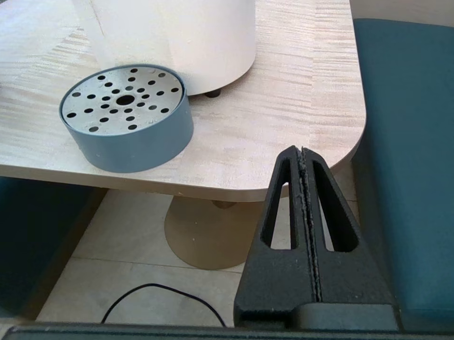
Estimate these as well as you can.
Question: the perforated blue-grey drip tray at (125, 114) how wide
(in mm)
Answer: roughly 110 mm

